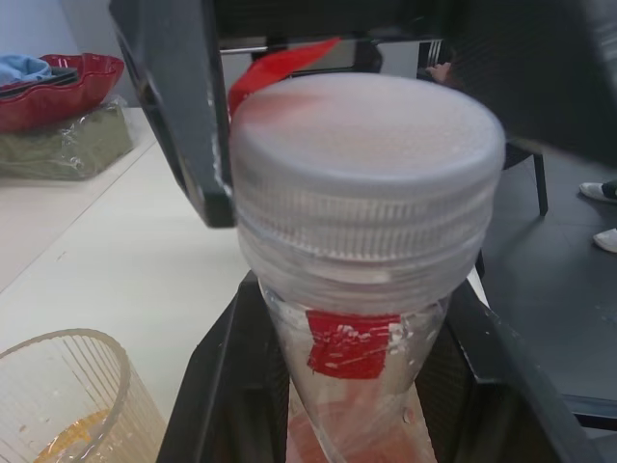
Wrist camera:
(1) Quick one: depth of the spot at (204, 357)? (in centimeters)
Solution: That's 6.1 centimeters.
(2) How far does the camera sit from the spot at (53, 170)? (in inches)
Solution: Roughly 17.9 inches from the viewpoint.
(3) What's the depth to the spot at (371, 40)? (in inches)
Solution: Somewhere near 3.9 inches.
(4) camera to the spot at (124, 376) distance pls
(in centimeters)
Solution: I'd estimate 13.8 centimeters.
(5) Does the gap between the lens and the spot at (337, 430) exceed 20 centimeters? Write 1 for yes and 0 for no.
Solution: 0
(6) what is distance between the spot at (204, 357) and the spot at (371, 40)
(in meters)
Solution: Around 0.086 meters, point to point.
